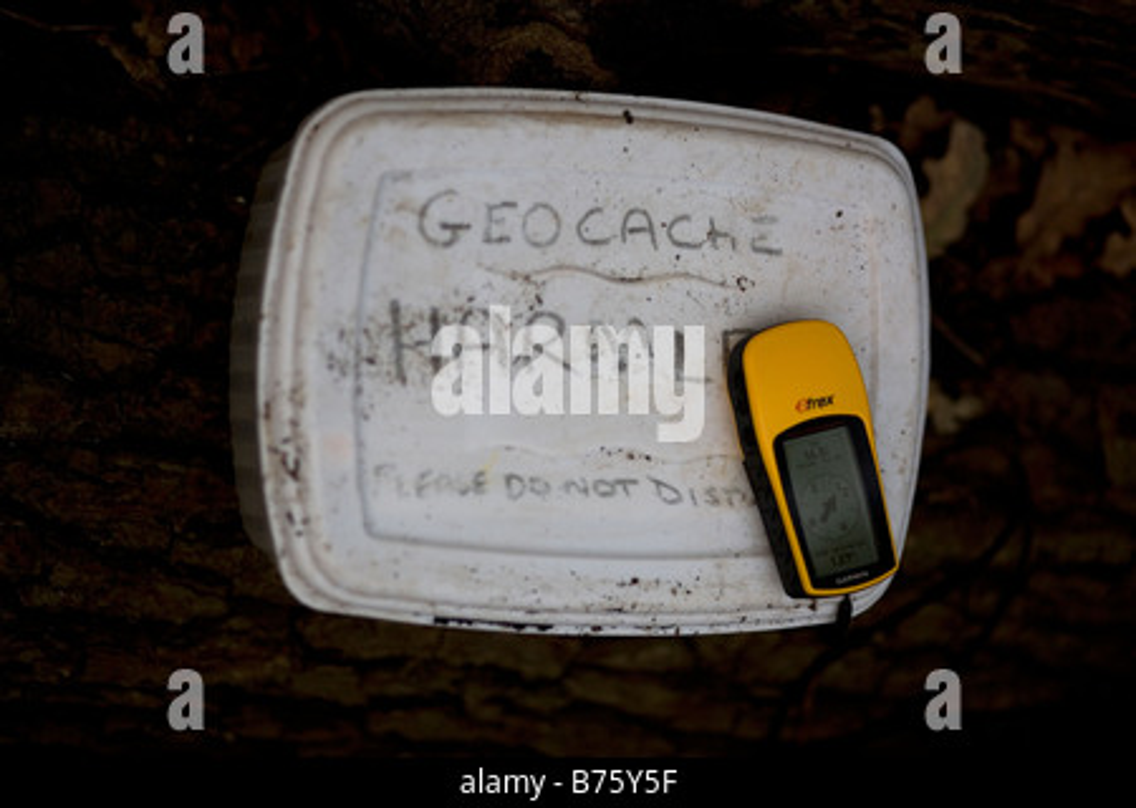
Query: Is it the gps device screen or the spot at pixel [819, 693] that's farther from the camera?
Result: Of the gps device screen and the spot at pixel [819, 693], the more distant from the viewpoint is the spot at pixel [819, 693].
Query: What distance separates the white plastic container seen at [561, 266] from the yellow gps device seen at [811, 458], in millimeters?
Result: The Euclidean distance from the white plastic container seen at [561, 266] to the yellow gps device seen at [811, 458] measures 125 millimeters.
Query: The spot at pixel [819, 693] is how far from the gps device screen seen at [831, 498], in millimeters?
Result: The actual distance between the gps device screen seen at [831, 498] and the spot at pixel [819, 693] is close to 213 millimeters.
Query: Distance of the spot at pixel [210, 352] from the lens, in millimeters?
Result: The spot at pixel [210, 352] lies at roughly 582 millimeters from the camera.
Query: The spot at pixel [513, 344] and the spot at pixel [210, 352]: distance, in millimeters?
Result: From the spot at pixel [513, 344] to the spot at pixel [210, 352] it is 169 millimeters.
